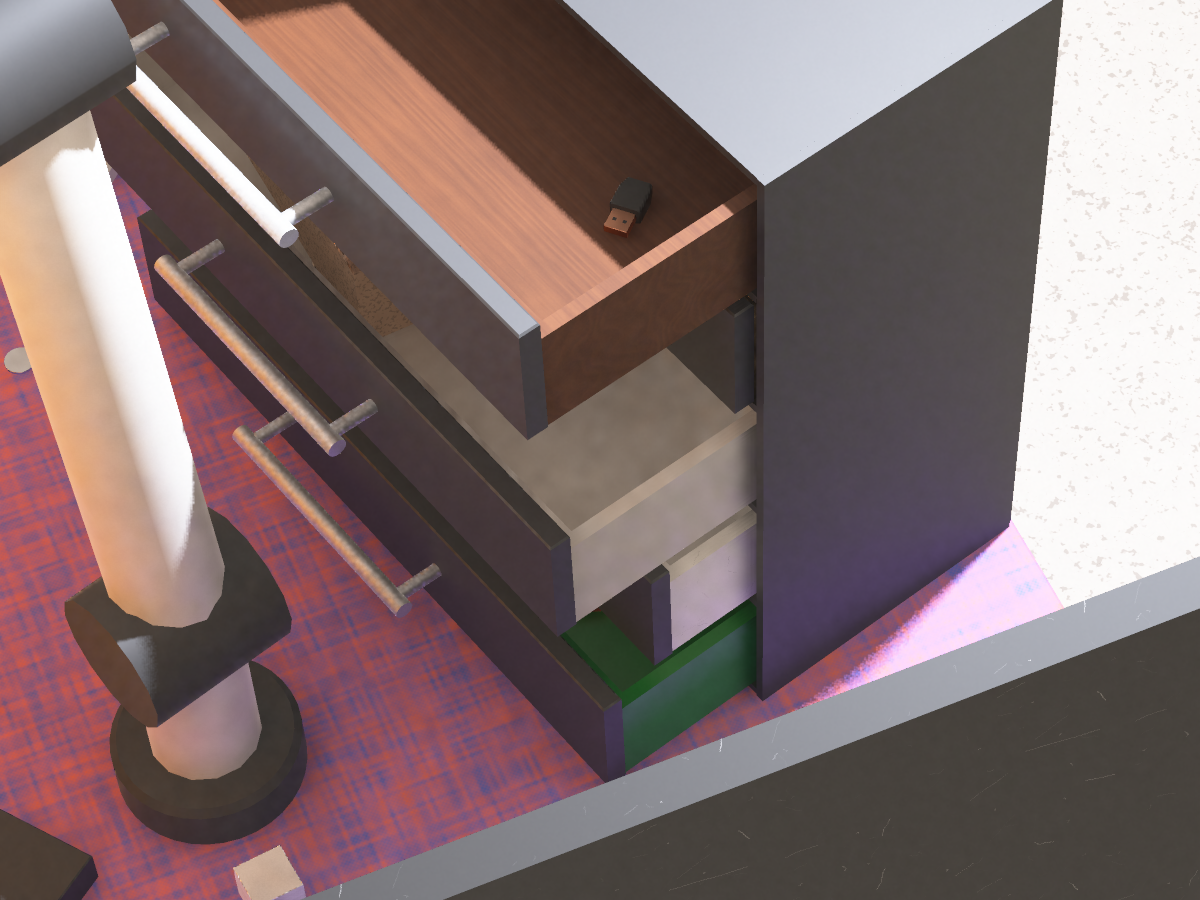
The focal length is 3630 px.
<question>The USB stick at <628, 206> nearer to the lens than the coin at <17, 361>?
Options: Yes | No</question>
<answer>Yes</answer>
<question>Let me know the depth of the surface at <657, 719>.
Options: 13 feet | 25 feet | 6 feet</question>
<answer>6 feet</answer>
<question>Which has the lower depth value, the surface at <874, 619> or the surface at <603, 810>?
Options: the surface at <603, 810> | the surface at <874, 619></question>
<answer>the surface at <603, 810></answer>
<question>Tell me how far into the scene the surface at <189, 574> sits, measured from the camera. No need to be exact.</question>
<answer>6 feet</answer>
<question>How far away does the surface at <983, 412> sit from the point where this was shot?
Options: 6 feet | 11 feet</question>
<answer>6 feet</answer>
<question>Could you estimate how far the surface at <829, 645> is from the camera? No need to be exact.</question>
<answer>7 feet</answer>
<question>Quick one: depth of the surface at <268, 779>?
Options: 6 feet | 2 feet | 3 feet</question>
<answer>6 feet</answer>
